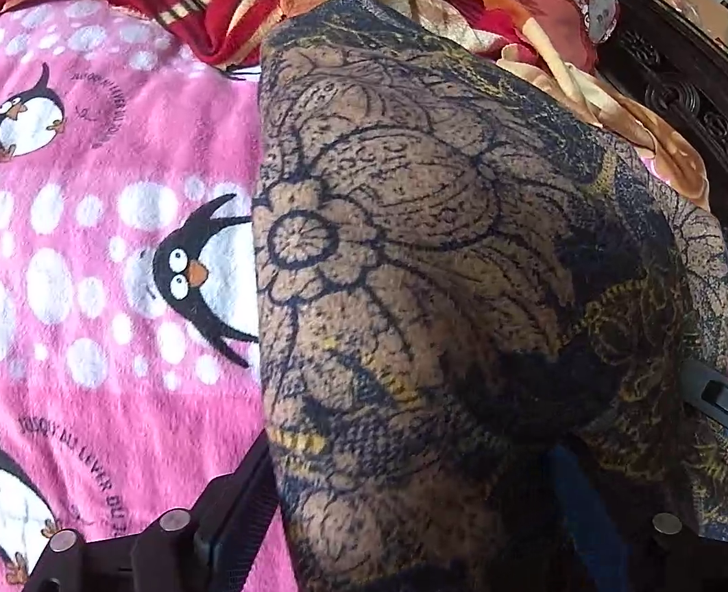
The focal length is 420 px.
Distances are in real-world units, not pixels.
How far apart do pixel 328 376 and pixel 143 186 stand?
3.43 inches

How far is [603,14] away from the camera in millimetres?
708

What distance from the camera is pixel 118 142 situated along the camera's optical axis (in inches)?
4.78

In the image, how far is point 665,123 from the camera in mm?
392

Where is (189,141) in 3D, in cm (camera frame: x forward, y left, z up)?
(13.1, 6.1, 5.4)

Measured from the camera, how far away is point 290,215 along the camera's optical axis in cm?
9.5

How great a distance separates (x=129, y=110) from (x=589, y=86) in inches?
16.41

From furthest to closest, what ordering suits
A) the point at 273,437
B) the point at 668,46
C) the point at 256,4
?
the point at 668,46
the point at 256,4
the point at 273,437

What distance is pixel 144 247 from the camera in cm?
11.6

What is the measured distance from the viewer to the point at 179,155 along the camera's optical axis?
0.127m

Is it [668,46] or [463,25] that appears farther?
[668,46]

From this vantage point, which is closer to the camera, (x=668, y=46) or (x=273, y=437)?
(x=273, y=437)

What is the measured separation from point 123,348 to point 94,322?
0.013 m

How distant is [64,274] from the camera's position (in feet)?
0.346

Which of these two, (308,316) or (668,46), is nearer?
(308,316)

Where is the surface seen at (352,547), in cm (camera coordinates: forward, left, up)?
(7.4, 0.4, -5.0)

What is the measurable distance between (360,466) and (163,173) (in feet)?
0.347

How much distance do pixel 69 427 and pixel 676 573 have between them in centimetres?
15.5

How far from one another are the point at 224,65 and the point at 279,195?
0.103 meters

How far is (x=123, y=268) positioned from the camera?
0.114m

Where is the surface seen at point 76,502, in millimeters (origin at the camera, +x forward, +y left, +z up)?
(96, 91, -59)

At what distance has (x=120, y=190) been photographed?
4.47 inches

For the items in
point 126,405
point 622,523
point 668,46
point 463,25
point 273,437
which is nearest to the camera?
point 622,523
